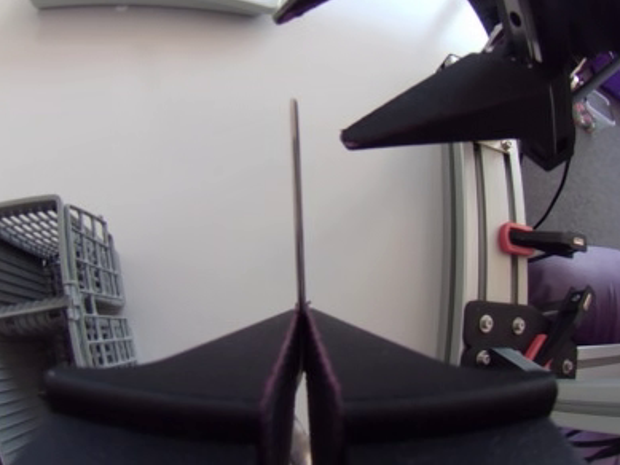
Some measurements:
Prompt: Where along the depth axis is point x=384, y=265, counting from the camera?
Response: 315 millimeters.

Prompt: Could you estimate how far point x=464, y=271 is from the camera?
Response: The camera is 289 millimeters from point x=464, y=271.

Prompt: Point x=456, y=312 or point x=576, y=169, farther from camera?
Response: Point x=576, y=169 sits farther back.

